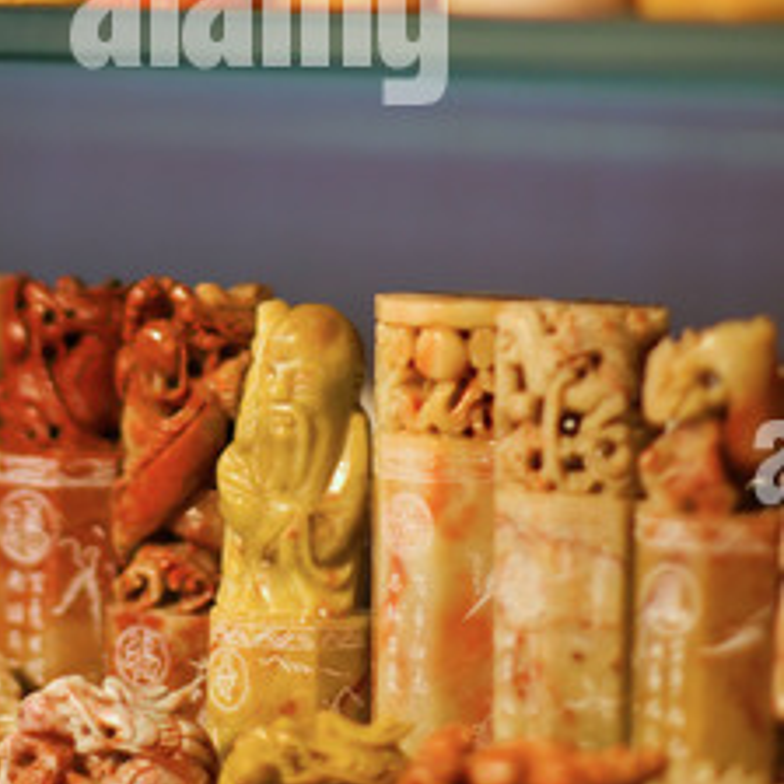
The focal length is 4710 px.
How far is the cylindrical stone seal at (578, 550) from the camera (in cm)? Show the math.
Opposite edges: (584, 303), (541, 739)
Real size ~ 6.9 cm
Size in the image = sqrt((584 - 541)**2 + (739 - 303)**2) = 438 px
Depth = focal length * real size / size in the image = 4710 * 6.9 / 438 = 74.2 cm
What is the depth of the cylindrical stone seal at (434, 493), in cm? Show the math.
Opposite edges: (434, 296), (425, 737)
Real size ~ 7.2 cm
Size in the image = sqrt((434 - 425)**2 + (737 - 296)**2) = 441 px
Depth = focal length * real size / size in the image = 4710 * 7.2 / 441 = 76.9 cm
